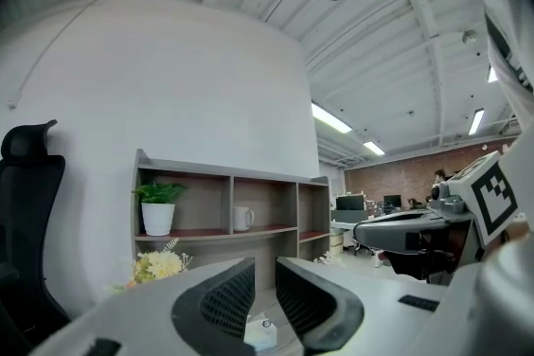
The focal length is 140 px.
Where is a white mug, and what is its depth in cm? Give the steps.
Position in the image: (242, 215)
Endpoints: (243, 206), (243, 230)
Size in the image = 230 - 206 = 24 px
Physical size ≈ 8.8 cm
Depth = focal length * physical size / size in the image = 140 * 8.8 / 24 = 51.3 cm
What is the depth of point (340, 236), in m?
2.92
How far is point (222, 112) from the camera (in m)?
0.62
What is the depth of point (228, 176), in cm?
48.6
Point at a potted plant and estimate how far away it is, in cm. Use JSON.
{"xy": [156, 197], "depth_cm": 35.3}
